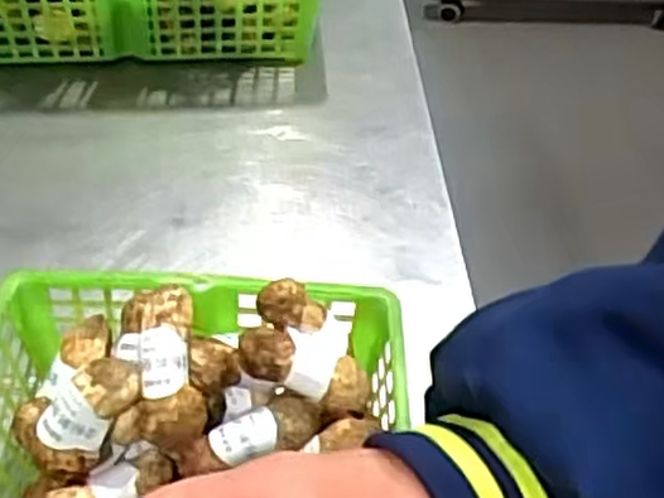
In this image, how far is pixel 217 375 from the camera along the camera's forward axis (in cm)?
45.8

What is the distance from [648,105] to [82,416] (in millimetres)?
1541

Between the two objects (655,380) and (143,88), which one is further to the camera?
(143,88)

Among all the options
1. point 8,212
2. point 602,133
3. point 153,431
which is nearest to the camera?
point 153,431

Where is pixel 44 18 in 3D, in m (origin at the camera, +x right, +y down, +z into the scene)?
(-0.225, -0.181, 0.680)

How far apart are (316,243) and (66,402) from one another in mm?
260

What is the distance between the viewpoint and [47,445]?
1.424ft

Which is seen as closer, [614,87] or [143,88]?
[143,88]

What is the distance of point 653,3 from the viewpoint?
186.4cm

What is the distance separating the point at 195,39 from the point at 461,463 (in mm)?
525

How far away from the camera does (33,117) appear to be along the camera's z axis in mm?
684

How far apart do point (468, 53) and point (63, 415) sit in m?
1.53

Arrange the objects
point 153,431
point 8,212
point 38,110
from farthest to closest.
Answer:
point 38,110, point 8,212, point 153,431

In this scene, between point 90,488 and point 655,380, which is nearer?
point 655,380

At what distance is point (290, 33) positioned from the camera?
732mm

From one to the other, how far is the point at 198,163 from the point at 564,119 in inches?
48.17

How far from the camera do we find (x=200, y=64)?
73.7 cm

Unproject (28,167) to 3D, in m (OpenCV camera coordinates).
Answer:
(-0.226, -0.061, 0.650)

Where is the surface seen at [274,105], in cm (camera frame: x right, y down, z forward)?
(-4.7, -11.7, 72.2)

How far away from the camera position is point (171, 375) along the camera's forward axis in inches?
17.09

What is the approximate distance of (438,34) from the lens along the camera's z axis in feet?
6.07

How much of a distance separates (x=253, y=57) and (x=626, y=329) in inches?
20.61

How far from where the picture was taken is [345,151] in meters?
0.70
